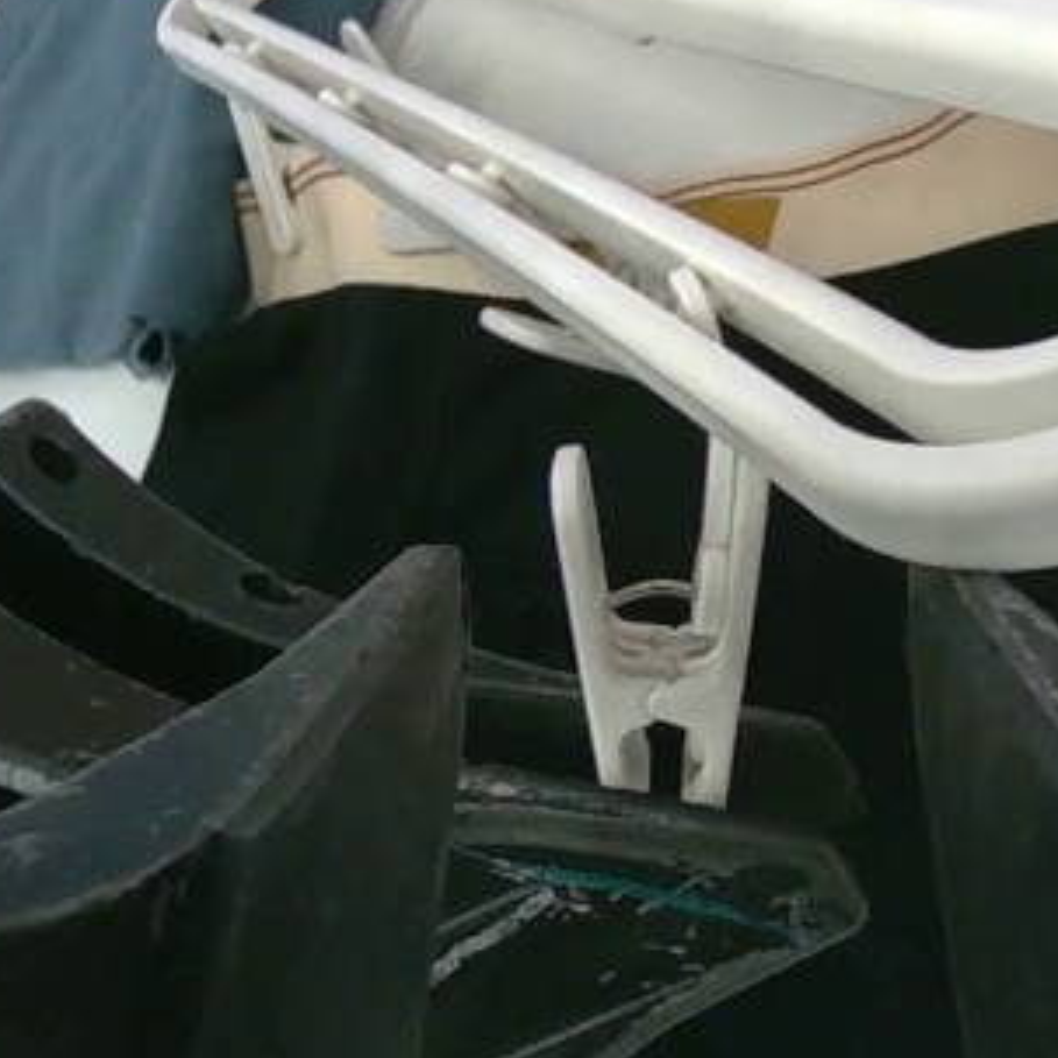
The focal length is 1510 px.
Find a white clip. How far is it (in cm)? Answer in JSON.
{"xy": [658, 665], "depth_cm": 18.3}
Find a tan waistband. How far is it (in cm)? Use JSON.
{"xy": [948, 183], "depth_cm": 30.6}
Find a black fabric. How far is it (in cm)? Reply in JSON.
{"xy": [361, 431], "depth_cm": 36.3}
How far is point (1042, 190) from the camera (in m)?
0.293
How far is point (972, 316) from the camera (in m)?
0.290
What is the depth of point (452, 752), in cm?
13.7
